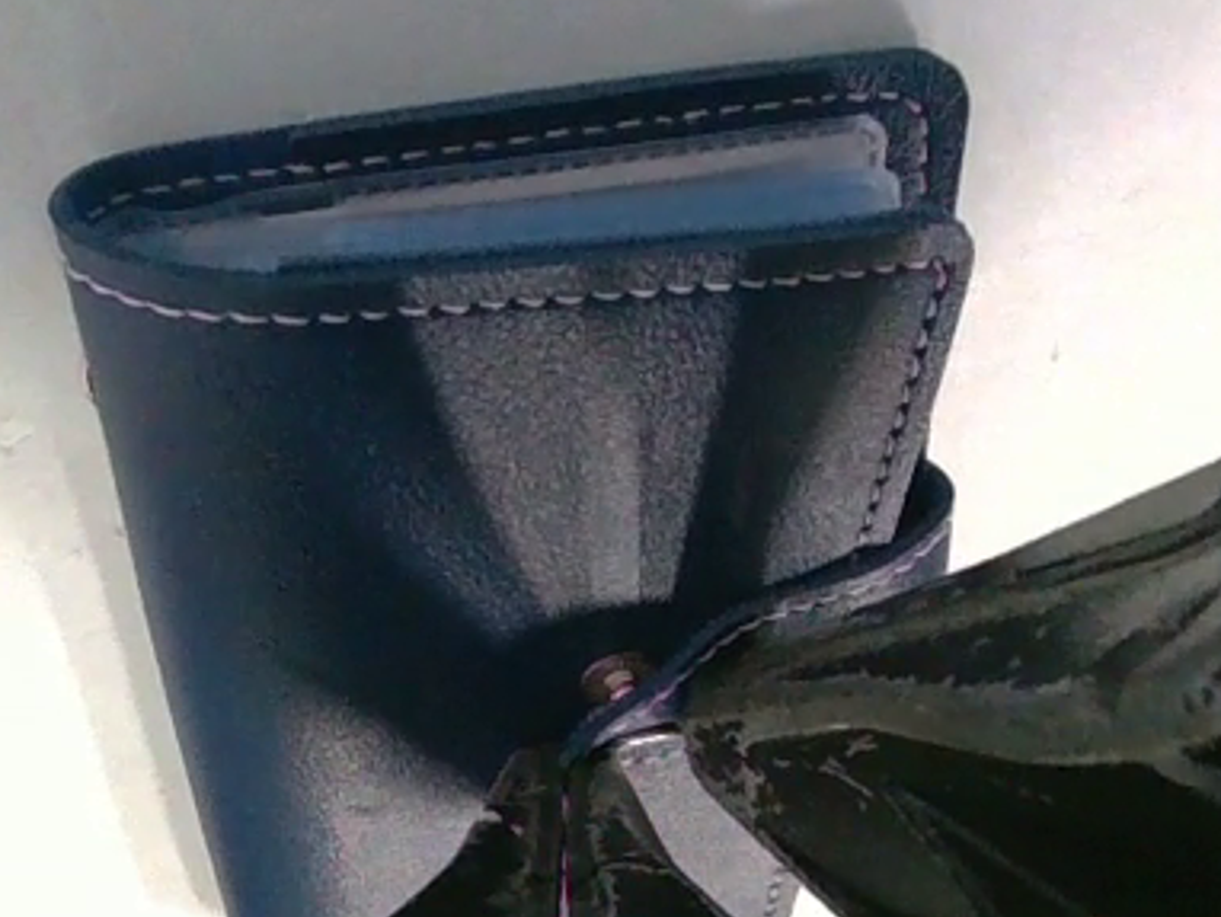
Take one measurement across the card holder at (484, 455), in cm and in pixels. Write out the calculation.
Actual size ≈ 7.5 cm
Opposite edges: (142, 592), (927, 411)
Apparent size = sqrt((927 - 142)^2 + (592 - 411)^2) = 806 px
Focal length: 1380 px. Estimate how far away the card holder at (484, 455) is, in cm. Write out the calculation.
Distance = focal length * actual size / apparent size = 1380 * 7.5 / 806 = 12.8 cm
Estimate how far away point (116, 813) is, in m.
0.16
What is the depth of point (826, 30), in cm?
11.6
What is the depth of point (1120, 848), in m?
0.08
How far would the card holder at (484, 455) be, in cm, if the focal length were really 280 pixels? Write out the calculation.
Distance = focal length * actual size / apparent size = 280 * 7.5 / 806 = 2.6 cm
